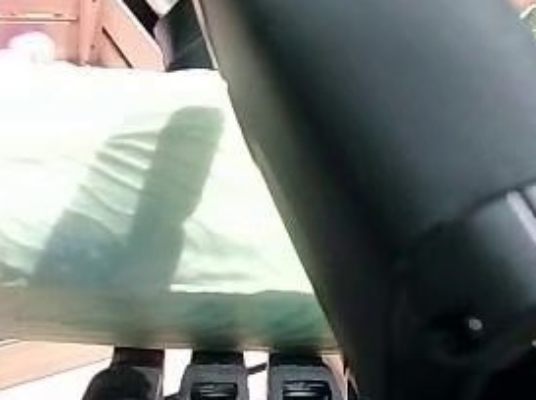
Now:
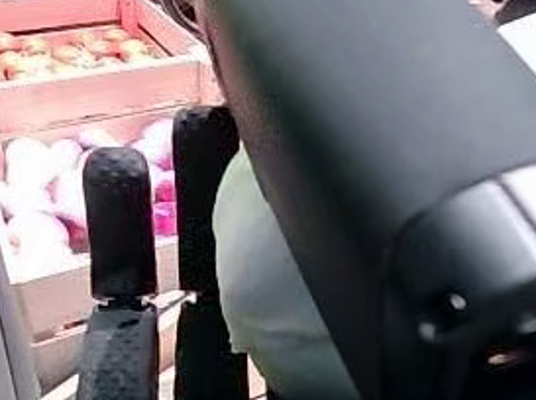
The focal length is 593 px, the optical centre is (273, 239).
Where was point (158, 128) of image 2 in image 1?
[27, 40]
